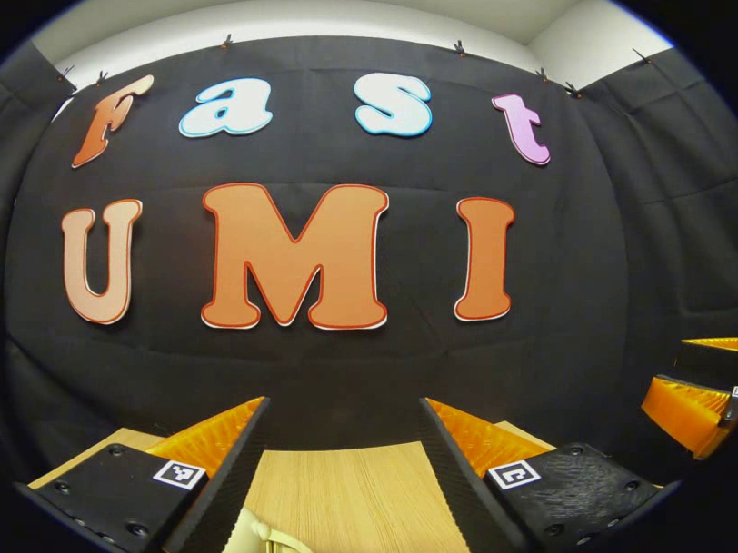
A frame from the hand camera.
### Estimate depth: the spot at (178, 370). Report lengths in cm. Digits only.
52.9

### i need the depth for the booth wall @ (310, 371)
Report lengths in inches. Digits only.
23.3

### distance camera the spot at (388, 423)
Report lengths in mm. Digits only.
644

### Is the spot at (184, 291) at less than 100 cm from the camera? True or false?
true

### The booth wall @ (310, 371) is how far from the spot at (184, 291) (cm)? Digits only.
33.7

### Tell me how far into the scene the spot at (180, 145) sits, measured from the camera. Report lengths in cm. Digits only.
52.5

